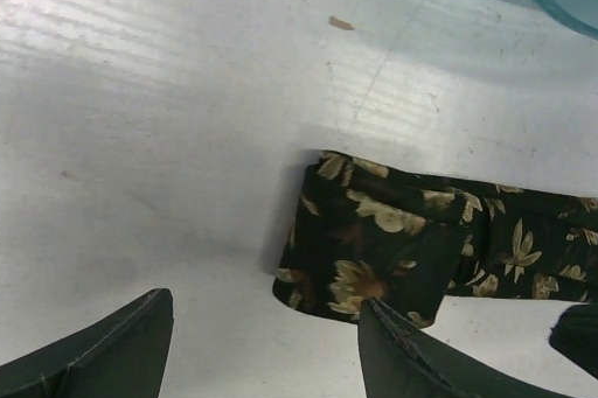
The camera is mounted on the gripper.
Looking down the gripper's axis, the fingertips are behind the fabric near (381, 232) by 4 cm.
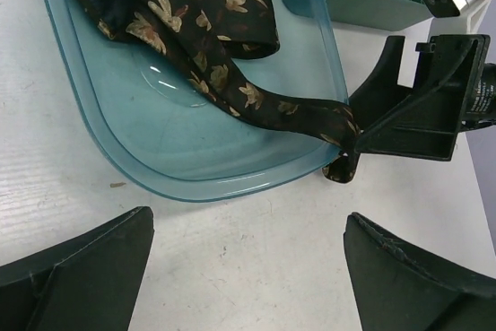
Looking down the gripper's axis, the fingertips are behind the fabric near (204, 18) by 20 cm.
